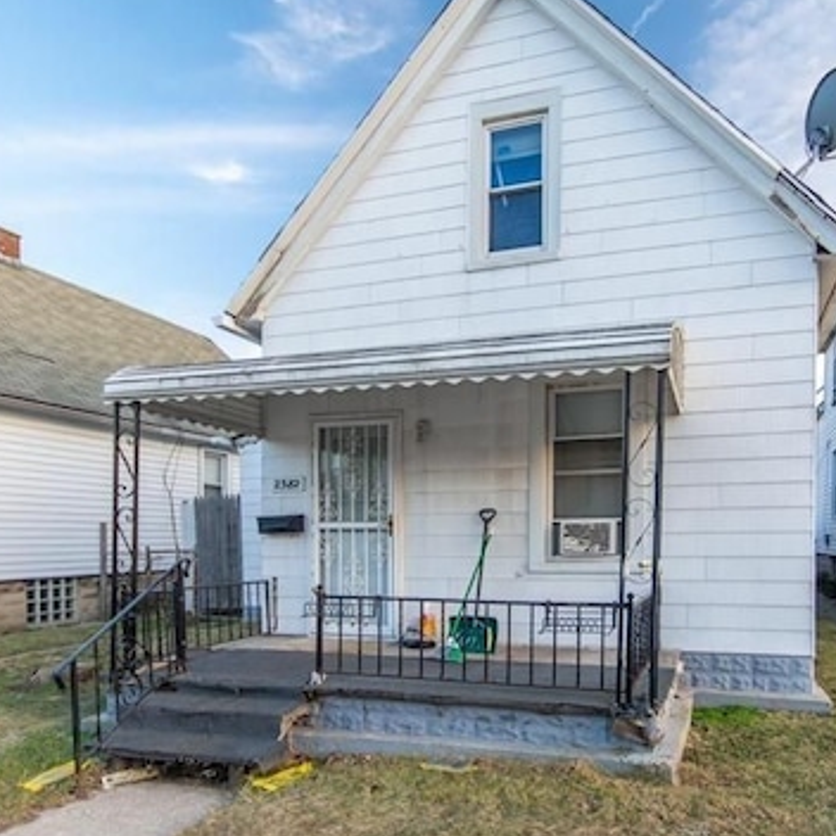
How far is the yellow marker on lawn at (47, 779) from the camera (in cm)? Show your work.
Endpoints: (21, 789), (76, 763)
Physical size: about 42.0 cm
Size in the image = sqrt((76 - 21)^2 + (789 - 763)^2) = 61 px
Focal length: about 730 px
Depth = focal length * physical size / size in the image = 730 * 42.0 / 61 = 502.6 cm
